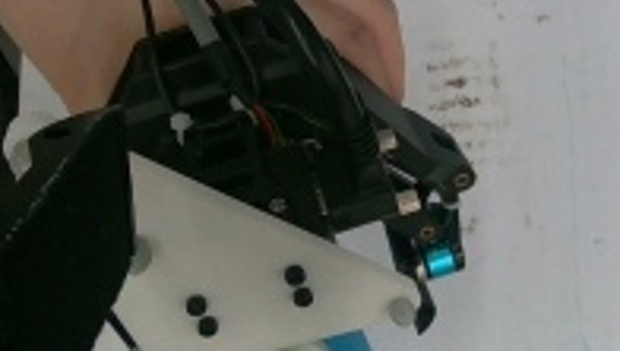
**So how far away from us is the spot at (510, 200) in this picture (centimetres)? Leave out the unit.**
37.5

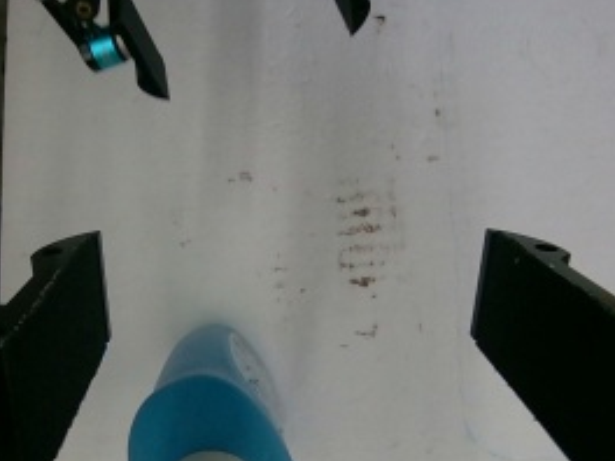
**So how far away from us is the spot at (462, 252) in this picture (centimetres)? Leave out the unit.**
35.1

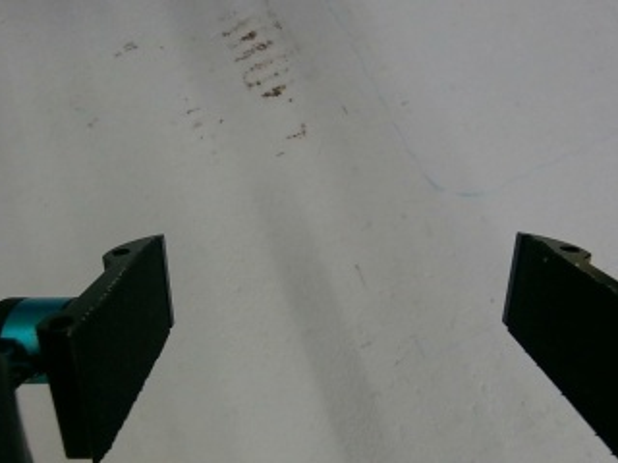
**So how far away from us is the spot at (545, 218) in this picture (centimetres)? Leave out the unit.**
26.4

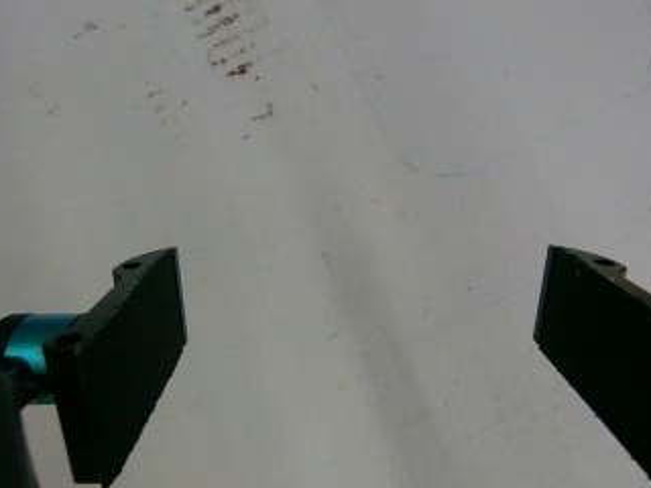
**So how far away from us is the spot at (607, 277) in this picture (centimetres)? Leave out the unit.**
8.3

